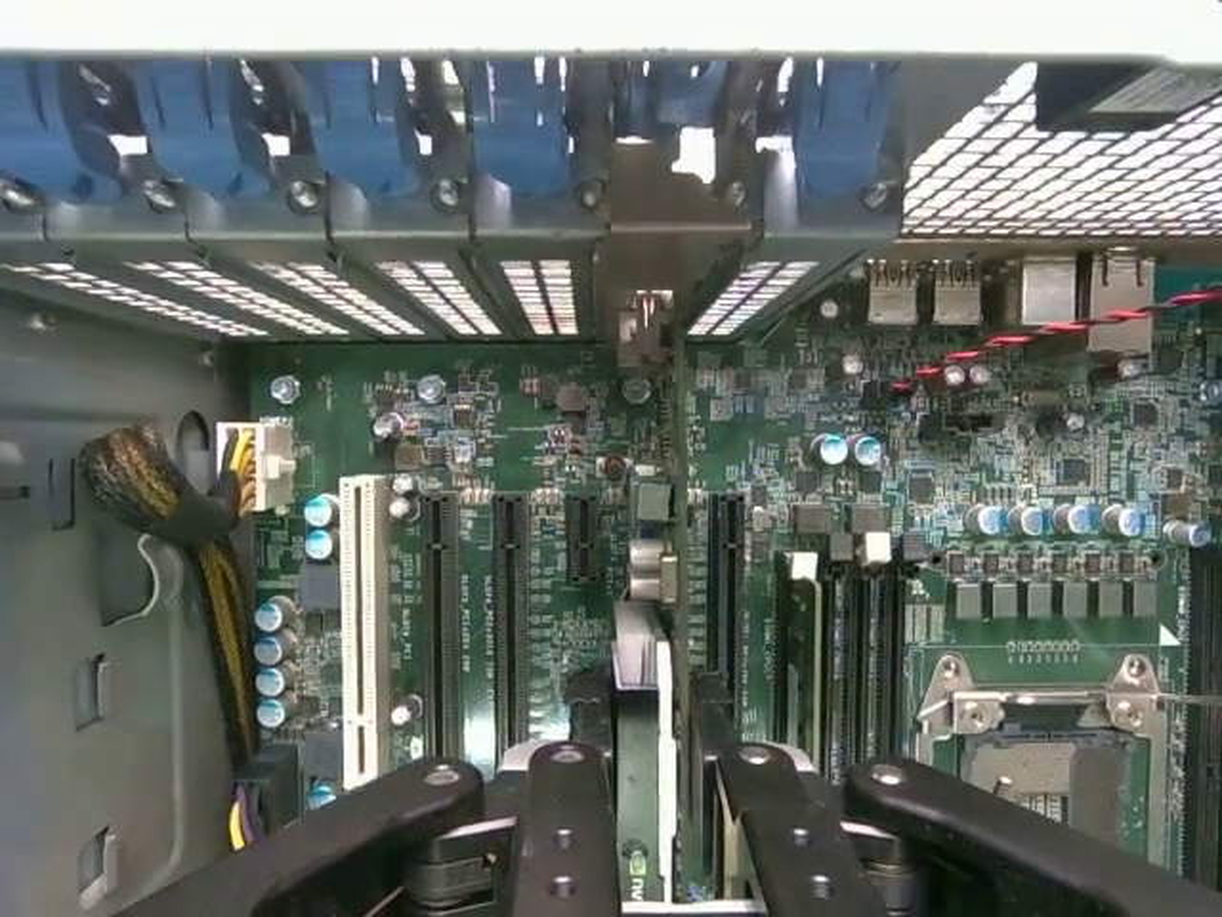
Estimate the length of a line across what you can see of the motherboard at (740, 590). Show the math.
Real span ~ 27.1 cm
Edge pixels: (256, 617), (1190, 566)
Span in the image = sqrt((1190 - 256)**2 + (617 - 566)**2) = 935 px
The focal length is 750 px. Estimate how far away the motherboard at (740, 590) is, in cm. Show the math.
Distance from the camera = focal length * real span / span in the image = 750 * 27.1 / 935 = 21.7 cm
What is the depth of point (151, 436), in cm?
15.2
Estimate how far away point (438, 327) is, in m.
0.191
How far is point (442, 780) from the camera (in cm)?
9.7
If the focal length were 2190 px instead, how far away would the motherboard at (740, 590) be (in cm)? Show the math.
Distance from the camera = focal length * real span / span in the image = 2190 * 27.1 / 935 = 63.5 cm
